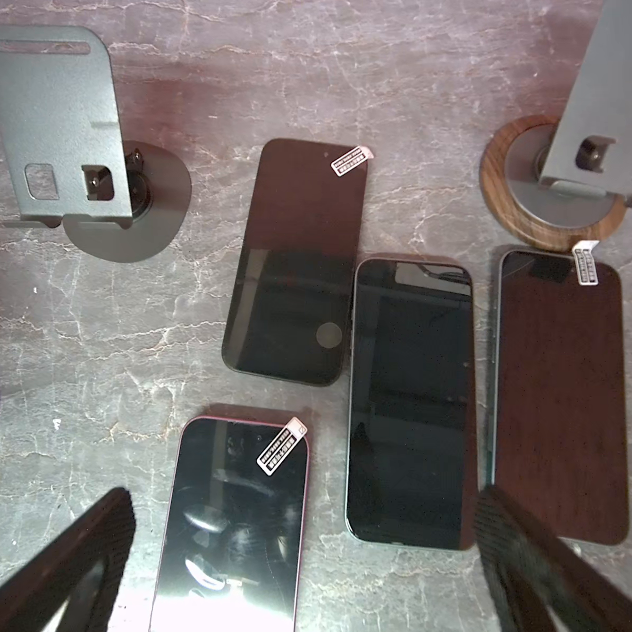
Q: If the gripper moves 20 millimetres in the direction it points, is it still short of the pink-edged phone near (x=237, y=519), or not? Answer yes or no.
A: Yes
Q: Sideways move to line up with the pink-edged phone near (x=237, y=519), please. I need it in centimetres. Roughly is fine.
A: Just about 3 centimetres to the left.
